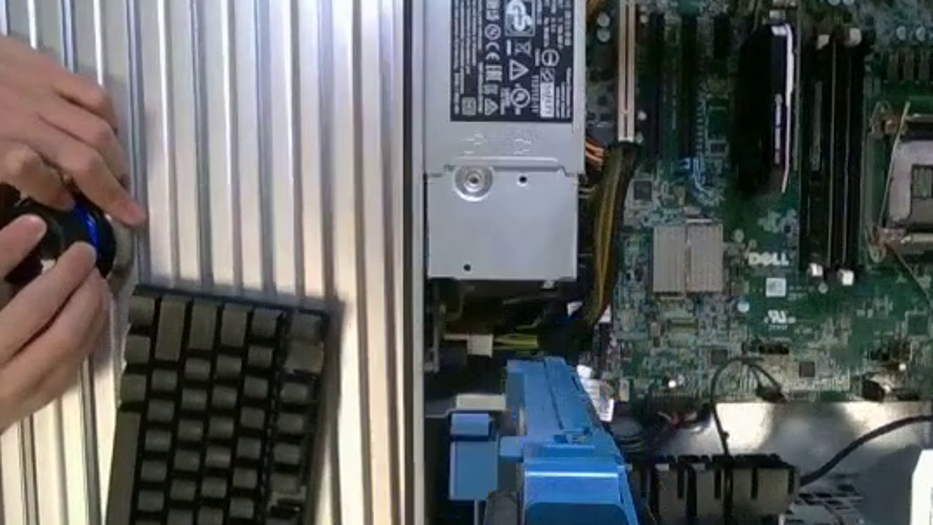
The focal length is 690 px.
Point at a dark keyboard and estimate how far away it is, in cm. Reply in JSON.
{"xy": [221, 390], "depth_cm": 41.9}
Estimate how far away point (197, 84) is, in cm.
44.5
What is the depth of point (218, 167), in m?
0.447
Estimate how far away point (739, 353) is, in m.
0.444
